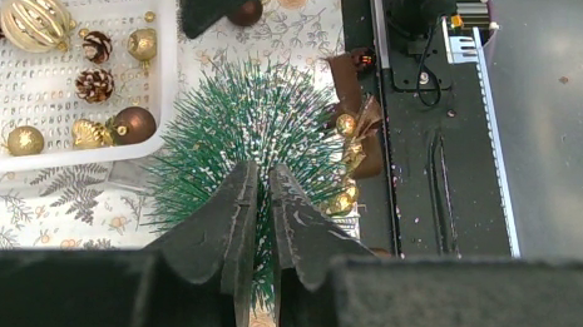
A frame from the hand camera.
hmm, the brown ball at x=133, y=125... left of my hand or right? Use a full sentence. From the hand's current position, the brown ball at x=133, y=125 is to the left.
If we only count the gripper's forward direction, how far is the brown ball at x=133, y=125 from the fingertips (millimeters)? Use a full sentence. In the gripper's forward direction, the gap from the tips to the brown ball at x=133, y=125 measures 249 millimeters.
